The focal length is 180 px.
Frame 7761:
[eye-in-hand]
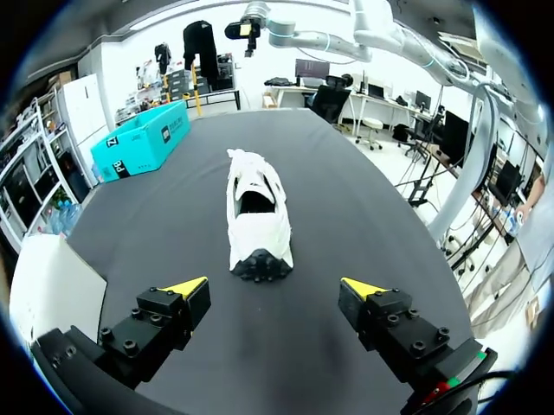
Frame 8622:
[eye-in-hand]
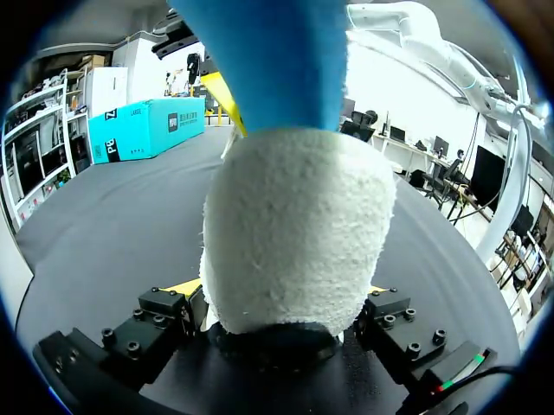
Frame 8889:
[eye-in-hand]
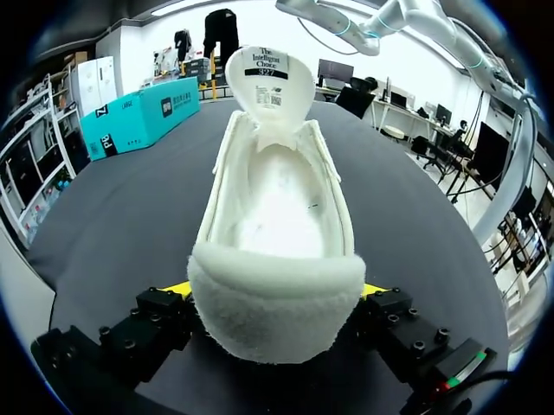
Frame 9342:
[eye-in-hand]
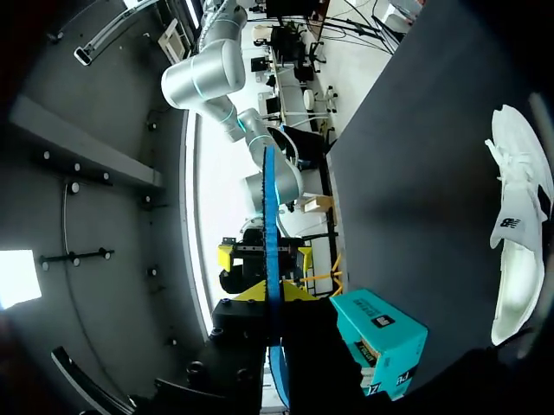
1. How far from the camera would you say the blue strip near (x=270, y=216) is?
Roughly 9.3 centimeters.
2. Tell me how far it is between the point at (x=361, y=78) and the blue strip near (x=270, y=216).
Best guess: 217.5 centimeters.
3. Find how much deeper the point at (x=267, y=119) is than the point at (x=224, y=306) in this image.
by 300.3 centimeters
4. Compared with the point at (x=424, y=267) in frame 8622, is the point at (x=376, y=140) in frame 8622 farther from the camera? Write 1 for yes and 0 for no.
1
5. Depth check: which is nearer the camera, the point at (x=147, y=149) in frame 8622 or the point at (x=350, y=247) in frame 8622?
The point at (x=350, y=247) in frame 8622 is closer.
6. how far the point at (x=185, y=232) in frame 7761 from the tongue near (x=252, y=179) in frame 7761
approx 16.6 centimeters
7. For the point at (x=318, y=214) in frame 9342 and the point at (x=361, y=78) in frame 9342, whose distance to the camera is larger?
The point at (x=318, y=214) in frame 9342 is further.
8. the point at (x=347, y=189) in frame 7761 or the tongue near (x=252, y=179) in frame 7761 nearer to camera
I'd say the tongue near (x=252, y=179) in frame 7761.
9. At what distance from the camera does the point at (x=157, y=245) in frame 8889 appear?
About 16.5 centimeters from the camera.
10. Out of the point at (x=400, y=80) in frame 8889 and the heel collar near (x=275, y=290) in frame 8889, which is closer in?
The heel collar near (x=275, y=290) in frame 8889, it seems.
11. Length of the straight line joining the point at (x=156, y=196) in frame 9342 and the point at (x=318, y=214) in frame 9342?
About 303.9 centimeters.
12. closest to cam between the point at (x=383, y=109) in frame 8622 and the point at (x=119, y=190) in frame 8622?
Closer: the point at (x=119, y=190) in frame 8622
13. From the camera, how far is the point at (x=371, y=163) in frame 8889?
It's about 31.5 centimeters away.
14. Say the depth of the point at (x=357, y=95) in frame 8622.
255.5 centimeters, roughly.
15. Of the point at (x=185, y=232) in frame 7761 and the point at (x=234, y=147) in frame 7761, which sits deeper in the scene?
I think the point at (x=234, y=147) in frame 7761.
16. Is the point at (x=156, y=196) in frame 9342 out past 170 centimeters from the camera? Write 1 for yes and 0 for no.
1
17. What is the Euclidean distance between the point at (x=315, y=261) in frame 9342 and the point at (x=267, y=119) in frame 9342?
Looks like 275.4 centimeters.
